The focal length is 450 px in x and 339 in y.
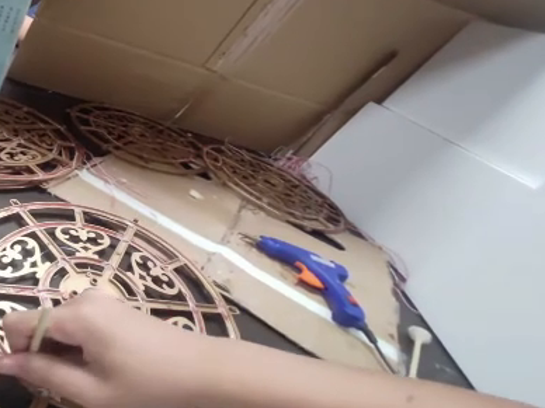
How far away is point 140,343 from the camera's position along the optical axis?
29.9 cm

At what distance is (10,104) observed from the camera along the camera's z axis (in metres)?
0.575

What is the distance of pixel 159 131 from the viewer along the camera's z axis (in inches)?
31.33

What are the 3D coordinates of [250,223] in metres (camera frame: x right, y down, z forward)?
(-0.030, 0.034, 0.668)

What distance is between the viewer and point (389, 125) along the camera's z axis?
0.885m

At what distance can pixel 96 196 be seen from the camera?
0.507 meters

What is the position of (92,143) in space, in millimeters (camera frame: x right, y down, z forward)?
(-236, -99, 610)

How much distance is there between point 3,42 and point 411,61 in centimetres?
69.8

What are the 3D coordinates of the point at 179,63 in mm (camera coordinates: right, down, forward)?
(-135, -310, 751)

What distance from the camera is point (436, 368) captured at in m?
0.633

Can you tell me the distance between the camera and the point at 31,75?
2.199ft

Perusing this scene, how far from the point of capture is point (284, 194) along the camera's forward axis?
0.823 m

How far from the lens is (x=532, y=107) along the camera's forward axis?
29.30 inches
